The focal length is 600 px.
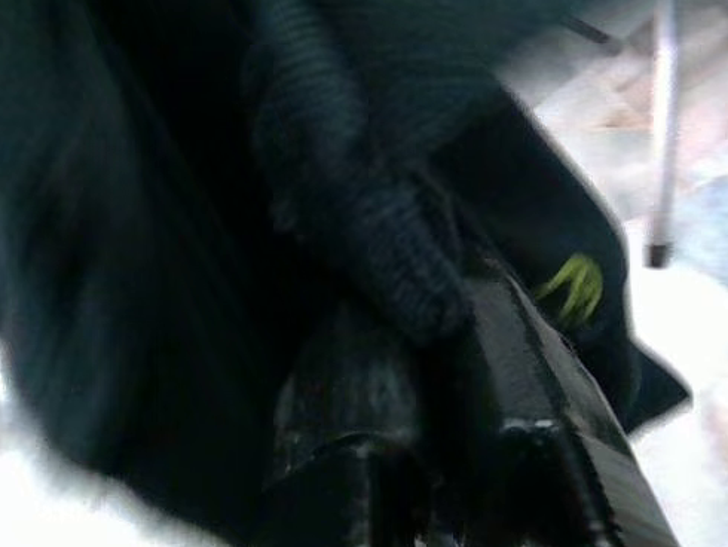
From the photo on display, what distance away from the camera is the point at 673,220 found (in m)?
0.930

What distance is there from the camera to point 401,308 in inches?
2.39

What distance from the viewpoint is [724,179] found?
93.2cm

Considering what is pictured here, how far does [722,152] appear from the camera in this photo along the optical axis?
38.09 inches

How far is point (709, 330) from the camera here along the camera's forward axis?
0.797m

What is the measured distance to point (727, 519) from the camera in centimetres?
65.2

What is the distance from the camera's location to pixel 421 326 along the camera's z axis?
61 mm

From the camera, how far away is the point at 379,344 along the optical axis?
0.060m
